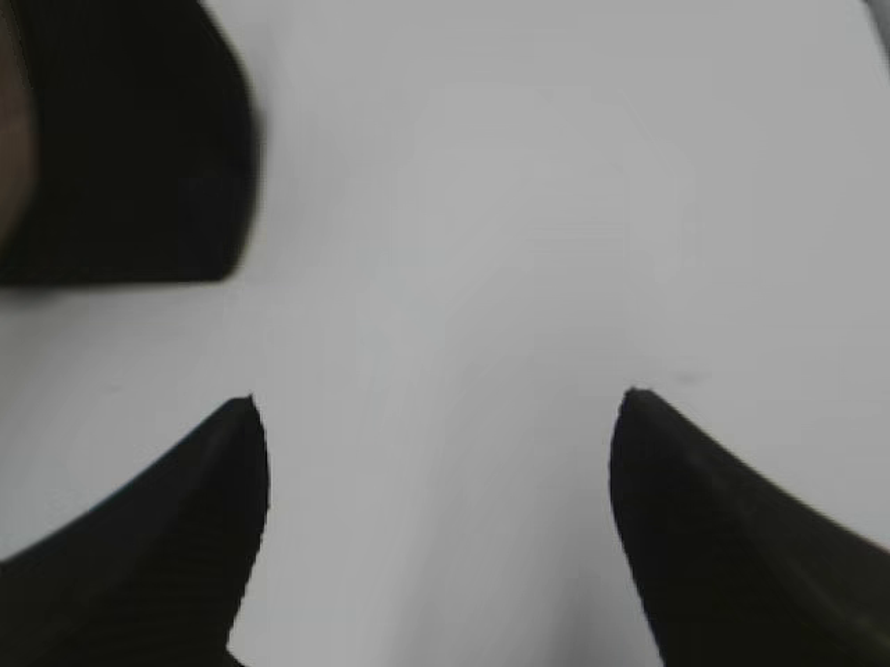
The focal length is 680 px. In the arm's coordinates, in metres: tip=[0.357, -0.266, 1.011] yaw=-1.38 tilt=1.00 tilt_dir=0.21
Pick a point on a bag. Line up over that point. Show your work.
Bag: pixel (124, 138)
Where the gripper would land: (446, 639)
Offset right in the image ≈ -0.158 m
Offset up in the image ≈ 0.218 m
Image right, in the arm's axes = (cos(yaw), sin(yaw)) = (cos(-1.38), sin(-1.38)) = (0.190, -0.982)
Image up, in the arm's axes = (-sin(yaw), cos(yaw)) = (0.982, 0.190)
Move = offset right × image right + offset up × image up = -0.158 × (0.190, -0.982) + 0.218 × (0.982, 0.190) = (0.184, 0.197) m
Goal = tip + move = (0.357, -0.266) + (0.184, 0.197) = (0.541, -0.069) m
Distance to move = √(0.184² + 0.197²) = 0.270 m
Lined up to begin with (within 0.02 m)? 0.270 ≥ 0.02, so no
